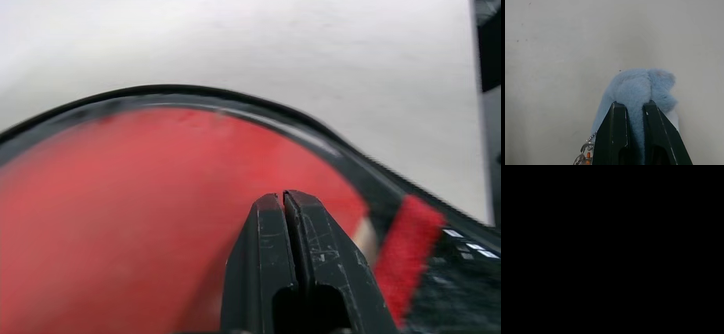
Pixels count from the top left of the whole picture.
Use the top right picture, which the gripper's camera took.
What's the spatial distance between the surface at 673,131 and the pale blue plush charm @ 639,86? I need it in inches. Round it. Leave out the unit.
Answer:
1
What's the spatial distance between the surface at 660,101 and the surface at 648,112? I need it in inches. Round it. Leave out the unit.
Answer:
1
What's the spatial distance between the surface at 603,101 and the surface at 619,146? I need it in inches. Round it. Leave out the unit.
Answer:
2
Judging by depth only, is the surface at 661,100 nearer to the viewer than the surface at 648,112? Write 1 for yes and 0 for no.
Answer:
0
